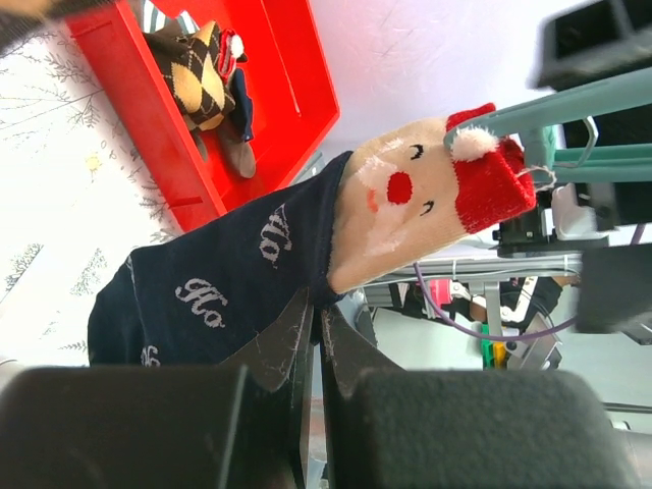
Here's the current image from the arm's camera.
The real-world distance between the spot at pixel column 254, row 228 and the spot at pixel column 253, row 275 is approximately 0.019 m.
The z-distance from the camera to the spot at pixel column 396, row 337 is 2.579 m.
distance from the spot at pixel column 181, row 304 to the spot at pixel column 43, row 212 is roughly 0.228 m
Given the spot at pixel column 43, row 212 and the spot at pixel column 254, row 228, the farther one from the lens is the spot at pixel column 43, row 212.
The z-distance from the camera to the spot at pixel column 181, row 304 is 0.173 m.
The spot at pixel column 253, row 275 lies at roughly 0.161 m from the camera.
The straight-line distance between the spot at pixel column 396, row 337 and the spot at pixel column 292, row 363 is 2.610 m.
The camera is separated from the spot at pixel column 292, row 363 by 0.081 m.
